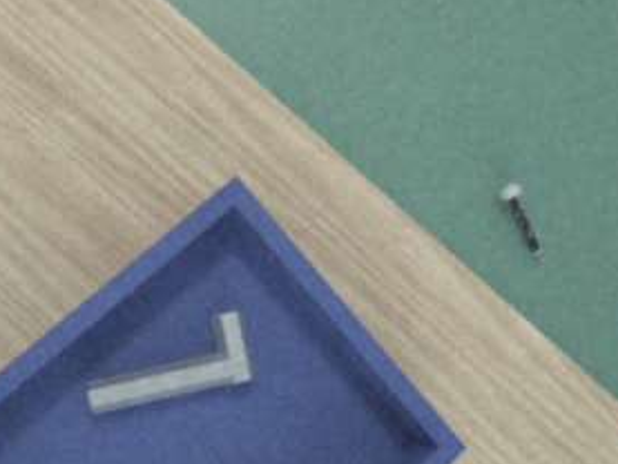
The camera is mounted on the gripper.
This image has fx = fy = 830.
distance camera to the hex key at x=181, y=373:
0.236m
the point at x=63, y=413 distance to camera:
0.235m
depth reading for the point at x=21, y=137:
0.244m
